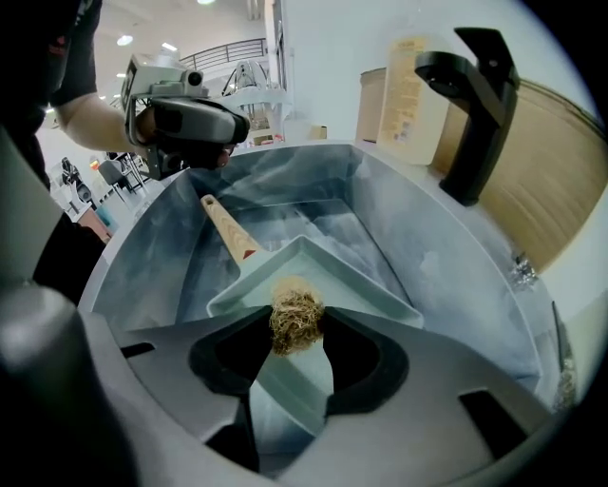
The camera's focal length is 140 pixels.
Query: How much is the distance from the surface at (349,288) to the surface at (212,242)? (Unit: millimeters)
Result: 254mm
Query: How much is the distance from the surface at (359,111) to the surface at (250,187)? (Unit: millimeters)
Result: 463mm
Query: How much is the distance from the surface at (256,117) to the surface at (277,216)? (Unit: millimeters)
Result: 2021mm
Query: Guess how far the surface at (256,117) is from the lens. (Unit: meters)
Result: 1.494m
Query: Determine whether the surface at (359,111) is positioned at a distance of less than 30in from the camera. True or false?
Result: true
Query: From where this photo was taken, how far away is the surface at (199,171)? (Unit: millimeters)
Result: 232mm
